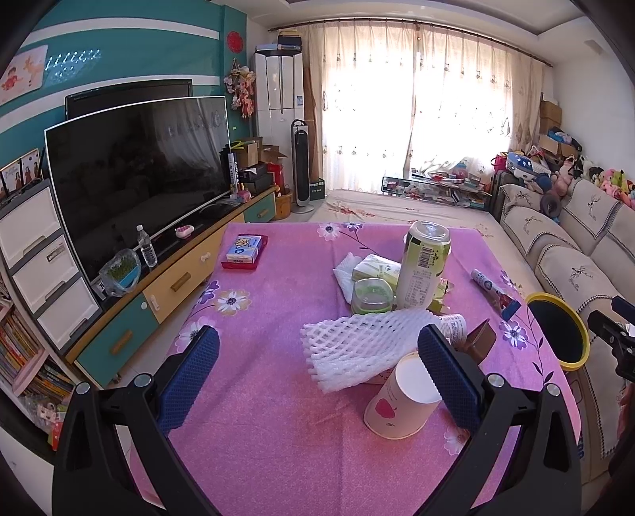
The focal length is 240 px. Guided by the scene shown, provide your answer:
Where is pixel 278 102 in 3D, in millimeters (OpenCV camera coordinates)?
(-377, -1627, 2095)

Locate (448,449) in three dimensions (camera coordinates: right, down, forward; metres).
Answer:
(0.140, 0.198, 0.169)

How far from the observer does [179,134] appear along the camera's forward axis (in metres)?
1.306

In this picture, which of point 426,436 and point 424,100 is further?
point 424,100

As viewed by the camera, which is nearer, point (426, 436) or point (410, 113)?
point (426, 436)

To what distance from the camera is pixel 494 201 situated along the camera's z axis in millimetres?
2032

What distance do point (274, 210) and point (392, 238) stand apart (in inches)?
71.78

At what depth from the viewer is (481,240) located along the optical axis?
1.625 ft

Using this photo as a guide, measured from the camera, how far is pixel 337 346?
221 millimetres

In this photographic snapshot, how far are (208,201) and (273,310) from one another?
1637 millimetres

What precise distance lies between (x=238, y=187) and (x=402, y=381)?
1.948 metres

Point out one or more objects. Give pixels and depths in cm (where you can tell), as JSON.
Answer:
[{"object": "pink tablecloth", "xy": [258, 397], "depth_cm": 24.0}, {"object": "white foam net", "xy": [357, 341]}, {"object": "tipped paper cup", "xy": [401, 401], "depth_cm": 16.5}]

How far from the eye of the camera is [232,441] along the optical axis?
0.628 feet

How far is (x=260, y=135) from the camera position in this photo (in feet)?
7.306

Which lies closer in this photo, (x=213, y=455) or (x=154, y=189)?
(x=213, y=455)

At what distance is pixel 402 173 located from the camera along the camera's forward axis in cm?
263.2

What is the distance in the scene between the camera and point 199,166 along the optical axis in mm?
1576

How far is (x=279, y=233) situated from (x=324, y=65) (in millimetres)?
2727
